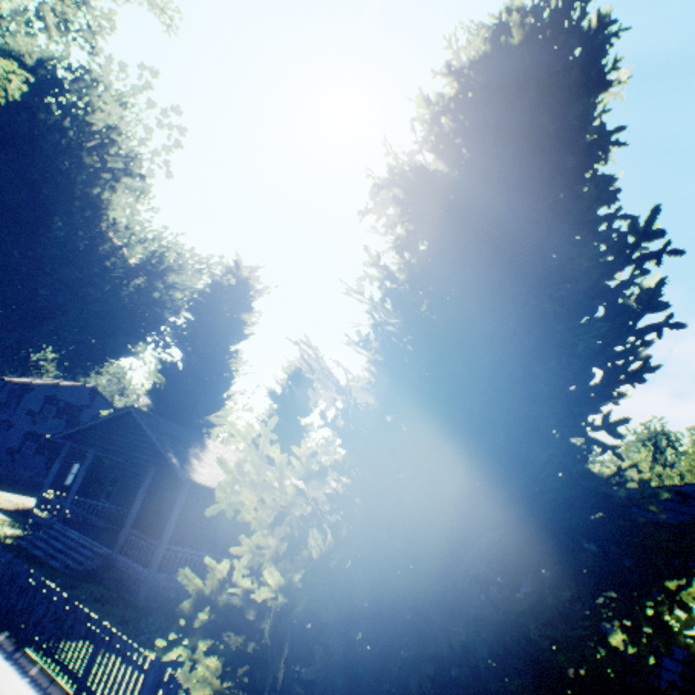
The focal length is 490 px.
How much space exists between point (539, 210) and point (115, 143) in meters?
31.2

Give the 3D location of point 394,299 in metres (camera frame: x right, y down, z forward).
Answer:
(0.74, -0.77, 7.70)

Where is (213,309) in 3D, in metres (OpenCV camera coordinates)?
(-9.07, -2.59, 32.99)

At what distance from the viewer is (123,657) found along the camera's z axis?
9490mm

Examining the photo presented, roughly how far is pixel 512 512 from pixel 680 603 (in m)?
2.04

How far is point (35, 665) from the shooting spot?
1026cm

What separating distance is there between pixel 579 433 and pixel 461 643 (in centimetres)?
323

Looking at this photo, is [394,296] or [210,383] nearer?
[394,296]

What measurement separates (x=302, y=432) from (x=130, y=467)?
13972 mm

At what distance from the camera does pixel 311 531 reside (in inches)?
181

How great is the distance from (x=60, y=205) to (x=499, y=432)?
27.9m

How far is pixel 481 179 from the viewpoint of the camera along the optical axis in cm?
748

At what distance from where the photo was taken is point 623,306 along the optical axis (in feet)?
26.0

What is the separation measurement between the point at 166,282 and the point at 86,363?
1151cm

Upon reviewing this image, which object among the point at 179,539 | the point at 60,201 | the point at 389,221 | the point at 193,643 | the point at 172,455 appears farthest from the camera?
the point at 60,201

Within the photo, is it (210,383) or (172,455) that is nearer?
(172,455)

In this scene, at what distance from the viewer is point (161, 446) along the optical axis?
19.9m

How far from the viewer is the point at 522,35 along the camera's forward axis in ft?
24.8

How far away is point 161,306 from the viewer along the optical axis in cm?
3376

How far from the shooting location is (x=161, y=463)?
20398mm

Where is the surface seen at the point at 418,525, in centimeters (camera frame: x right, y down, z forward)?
(100, 248, 698)

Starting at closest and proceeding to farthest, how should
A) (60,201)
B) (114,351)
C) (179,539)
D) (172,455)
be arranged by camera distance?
1. (172,455)
2. (179,539)
3. (60,201)
4. (114,351)

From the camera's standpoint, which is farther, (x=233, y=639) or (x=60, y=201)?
(x=60, y=201)
